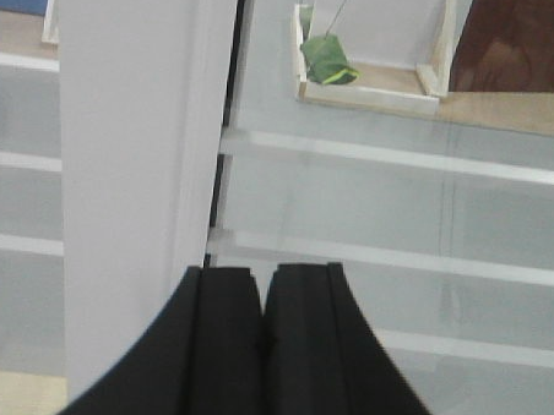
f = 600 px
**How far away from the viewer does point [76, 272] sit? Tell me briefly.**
About 355 mm.

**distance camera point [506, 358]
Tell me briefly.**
That's 379 mm.

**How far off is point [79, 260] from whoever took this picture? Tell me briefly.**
Around 350 mm.

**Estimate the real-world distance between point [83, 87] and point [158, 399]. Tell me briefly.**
Around 243 mm, point to point.

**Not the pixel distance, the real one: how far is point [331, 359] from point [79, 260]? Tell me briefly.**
About 287 mm.

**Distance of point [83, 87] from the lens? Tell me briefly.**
Maybe 293 mm.

